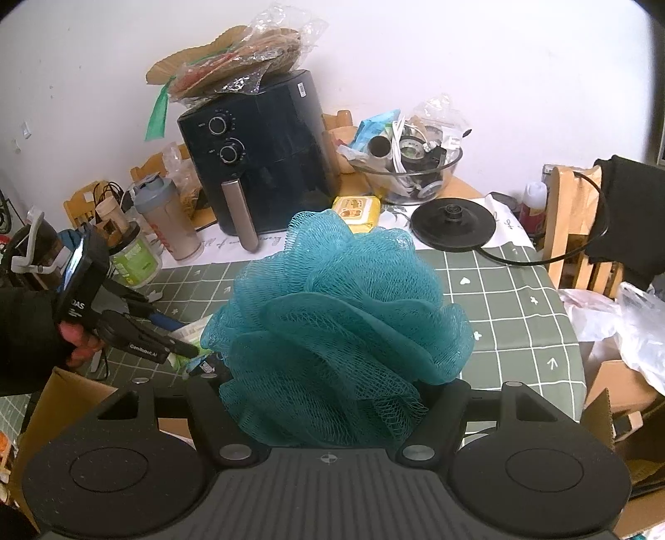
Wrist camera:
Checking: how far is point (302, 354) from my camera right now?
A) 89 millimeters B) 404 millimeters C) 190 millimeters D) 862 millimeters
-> A) 89 millimeters
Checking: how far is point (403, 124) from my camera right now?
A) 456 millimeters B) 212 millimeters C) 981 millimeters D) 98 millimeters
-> A) 456 millimeters
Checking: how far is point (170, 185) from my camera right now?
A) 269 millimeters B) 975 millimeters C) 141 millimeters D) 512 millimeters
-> D) 512 millimeters
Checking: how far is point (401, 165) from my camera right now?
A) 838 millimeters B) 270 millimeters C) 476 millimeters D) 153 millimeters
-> C) 476 millimeters
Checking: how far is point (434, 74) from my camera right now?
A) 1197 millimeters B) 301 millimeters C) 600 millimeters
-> C) 600 millimeters
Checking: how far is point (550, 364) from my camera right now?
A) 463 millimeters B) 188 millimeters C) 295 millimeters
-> C) 295 millimeters
